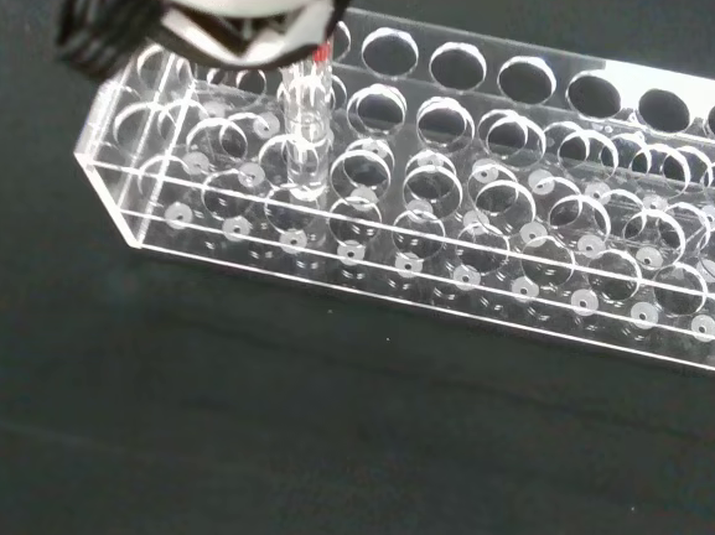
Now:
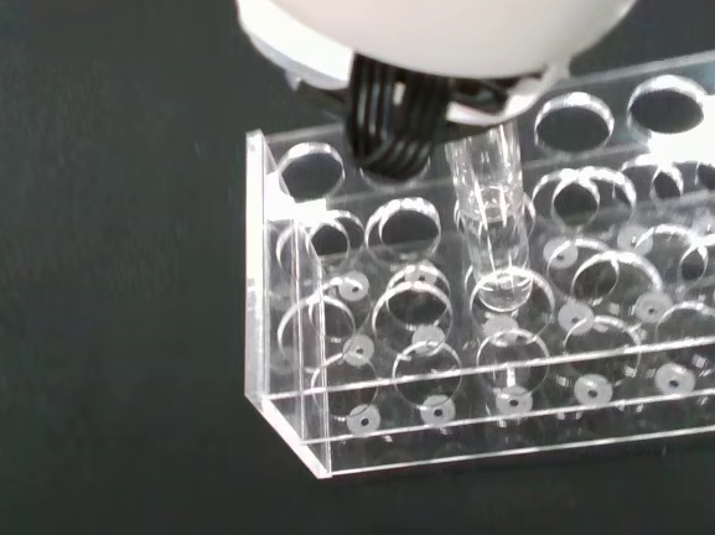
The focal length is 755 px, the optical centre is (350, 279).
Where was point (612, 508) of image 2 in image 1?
[287, 325]
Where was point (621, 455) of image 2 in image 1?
[310, 292]
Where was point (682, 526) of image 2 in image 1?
[328, 351]
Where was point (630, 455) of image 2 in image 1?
[316, 294]
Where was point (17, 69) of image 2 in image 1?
out of view
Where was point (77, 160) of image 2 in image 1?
out of view
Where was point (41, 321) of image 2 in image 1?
out of view
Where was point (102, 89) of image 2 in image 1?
out of view
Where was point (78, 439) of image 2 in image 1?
out of view
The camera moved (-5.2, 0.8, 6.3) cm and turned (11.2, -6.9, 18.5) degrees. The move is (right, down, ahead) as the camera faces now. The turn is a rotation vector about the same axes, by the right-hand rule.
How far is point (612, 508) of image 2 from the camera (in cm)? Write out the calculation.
In image 1: (287, 325)
Lens distortion: small
Without the rotation = (287, 325) rotated by (-11.2, 6.9, -18.5) degrees = (419, 478)
Shift in x = 419 - 612 = -193 px
Pixels from centre = 419 - 350 = 69 px
Depth = (focal length × move right - pixels from centre × move ahead) / shift = (755 × (-5.2) - 69 × 6.3) / (-193) = (-3926 - 434.7) / (-193) = -4360.7 / (-193) = 22.6 cm
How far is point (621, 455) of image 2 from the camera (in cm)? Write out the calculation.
In image 1: (310, 292)
Lens distortion: small
Without the rotation = (310, 292) rotated by (-11.2, 6.9, -18.5) degrees = (430, 437)
Shift in x = 430 - 621 = -191 px
Pixels from centre = 430 - 350 = 80 px
Depth = (focal length × move right - pixels from centre × move ahead) / shift = (755 × (-5.2) - 80 × 6.3) / (-191) = (-3926 - 504) / (-191) = -4430 / (-191) = 23.2 cm
